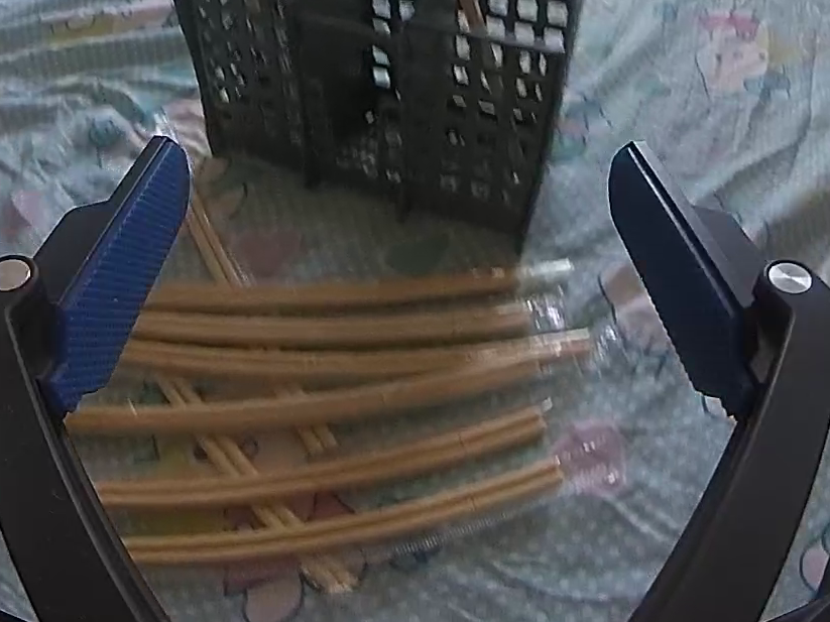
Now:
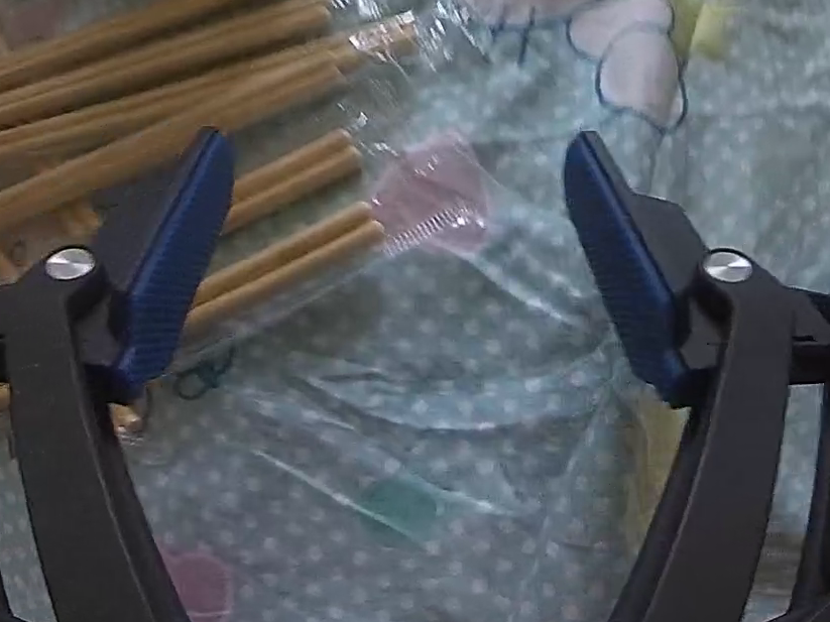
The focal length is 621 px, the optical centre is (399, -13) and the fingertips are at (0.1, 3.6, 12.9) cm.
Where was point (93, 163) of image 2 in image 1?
[336, 402]
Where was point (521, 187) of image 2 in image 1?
[646, 457]
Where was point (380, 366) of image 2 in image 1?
[544, 558]
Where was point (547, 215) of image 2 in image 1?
[660, 476]
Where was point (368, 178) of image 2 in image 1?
[547, 442]
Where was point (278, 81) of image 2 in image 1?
[495, 368]
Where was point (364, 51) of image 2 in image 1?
[557, 356]
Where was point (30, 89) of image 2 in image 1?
[270, 322]
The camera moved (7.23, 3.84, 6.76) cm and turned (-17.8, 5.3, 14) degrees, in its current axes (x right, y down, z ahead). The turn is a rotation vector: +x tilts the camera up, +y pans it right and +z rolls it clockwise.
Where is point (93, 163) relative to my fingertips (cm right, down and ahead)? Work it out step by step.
Match in image 1: (336, 402)
Lens distortion: too large to triangulate
Estimated depth: about 14.9 cm
Right of the camera: about -8.3 cm
Down from the camera: about 4.8 cm
From the fingertips = (right, down, depth) - fingertips = (-8.3, 4.8, 14.9) - (0.1, 3.6, 12.9) = (-8.4, 1.2, 2.0) cm
Between the fingers? no
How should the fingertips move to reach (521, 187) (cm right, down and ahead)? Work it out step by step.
Match in image 1: (646, 457)
Lens distortion: too large to triangulate
Estimated depth: about 13.8 cm
Right of the camera: about 2.9 cm
Down from the camera: about 4.7 cm
From the fingertips = (right, down, depth) - fingertips = (2.9, 4.7, 13.8) - (0.1, 3.6, 12.9) = (2.8, 1.1, 0.9) cm
Between the fingers? maybe
